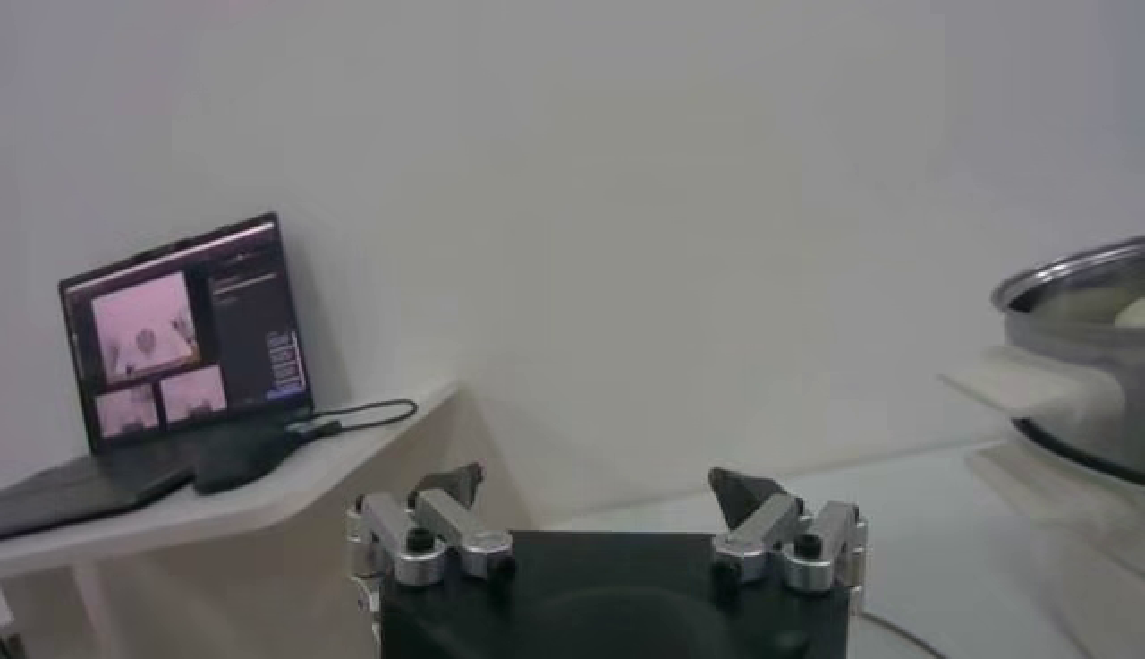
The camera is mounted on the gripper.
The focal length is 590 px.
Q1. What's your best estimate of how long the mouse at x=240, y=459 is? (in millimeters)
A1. The real-world length of the mouse at x=240, y=459 comes to approximately 99 millimeters.

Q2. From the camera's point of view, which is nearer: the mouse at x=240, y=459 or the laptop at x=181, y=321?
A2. Of the mouse at x=240, y=459 and the laptop at x=181, y=321, the one in front from the camera's view is the mouse.

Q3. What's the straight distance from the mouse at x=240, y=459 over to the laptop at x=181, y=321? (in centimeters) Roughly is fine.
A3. A straight line from the mouse at x=240, y=459 to the laptop at x=181, y=321 would be 39 centimeters long.

